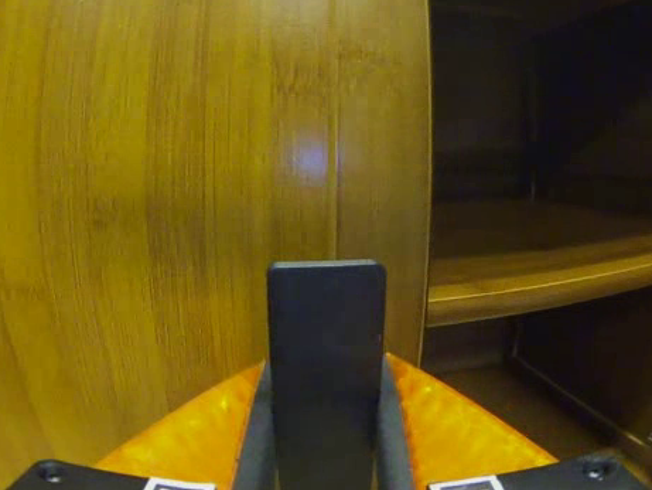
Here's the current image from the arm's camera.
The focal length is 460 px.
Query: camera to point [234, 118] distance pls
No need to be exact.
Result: 14 cm
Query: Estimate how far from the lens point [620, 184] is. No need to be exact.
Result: 35 cm
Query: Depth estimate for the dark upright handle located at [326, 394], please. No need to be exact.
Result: 13 cm
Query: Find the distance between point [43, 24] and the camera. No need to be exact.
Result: 11 cm
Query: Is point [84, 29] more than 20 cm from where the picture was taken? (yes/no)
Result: no
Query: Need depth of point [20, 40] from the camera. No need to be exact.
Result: 11 cm
